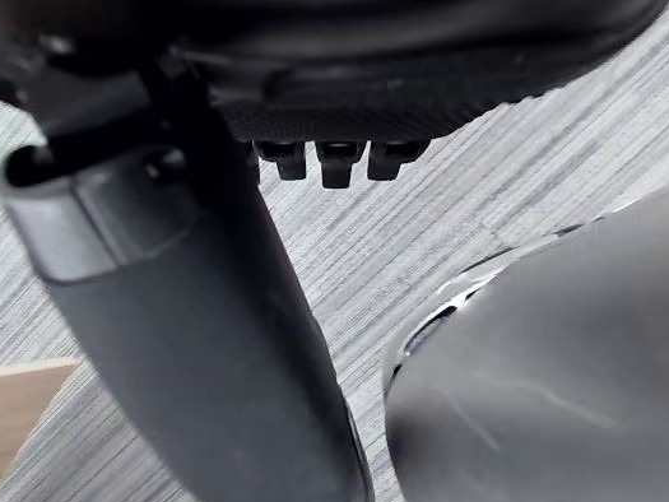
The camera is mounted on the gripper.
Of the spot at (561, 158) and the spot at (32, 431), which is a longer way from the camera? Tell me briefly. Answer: the spot at (32, 431)
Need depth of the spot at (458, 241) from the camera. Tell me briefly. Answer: Looks like 0.571 m.
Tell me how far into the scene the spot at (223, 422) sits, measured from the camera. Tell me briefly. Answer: Its depth is about 0.053 m.
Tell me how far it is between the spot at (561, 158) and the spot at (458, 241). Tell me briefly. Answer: About 0.177 m.
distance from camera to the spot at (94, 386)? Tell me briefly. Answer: Approximately 0.677 m.
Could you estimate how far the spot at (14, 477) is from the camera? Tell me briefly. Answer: Somewhere near 0.695 m.
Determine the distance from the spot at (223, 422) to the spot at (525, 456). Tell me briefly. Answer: The distance is about 0.042 m.
